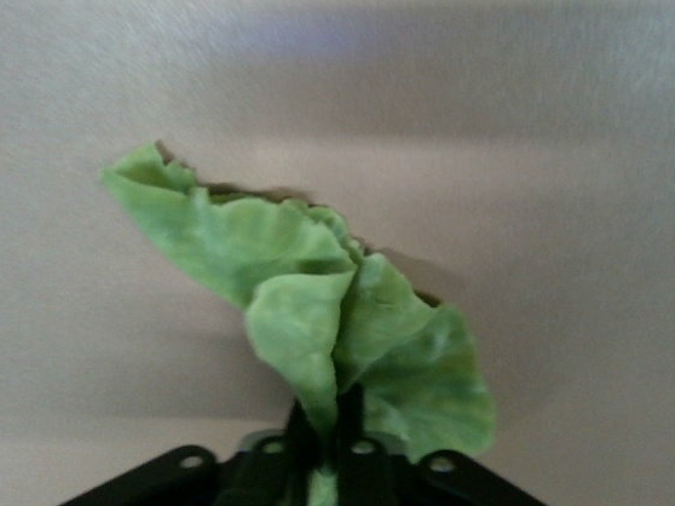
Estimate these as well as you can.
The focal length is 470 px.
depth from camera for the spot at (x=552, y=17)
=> 11.1cm
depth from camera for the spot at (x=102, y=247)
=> 14.2cm
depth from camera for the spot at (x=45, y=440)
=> 17.4cm
